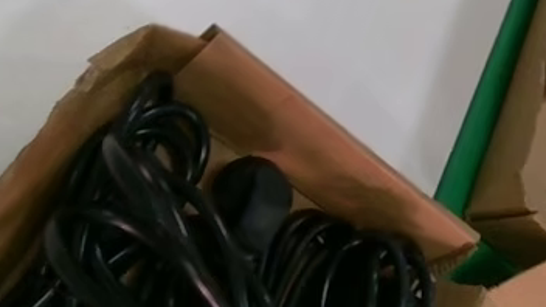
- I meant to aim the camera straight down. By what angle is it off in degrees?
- 30°
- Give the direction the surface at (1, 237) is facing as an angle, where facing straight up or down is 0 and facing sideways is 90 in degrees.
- 60°
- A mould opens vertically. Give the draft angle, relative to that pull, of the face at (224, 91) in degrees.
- 16°
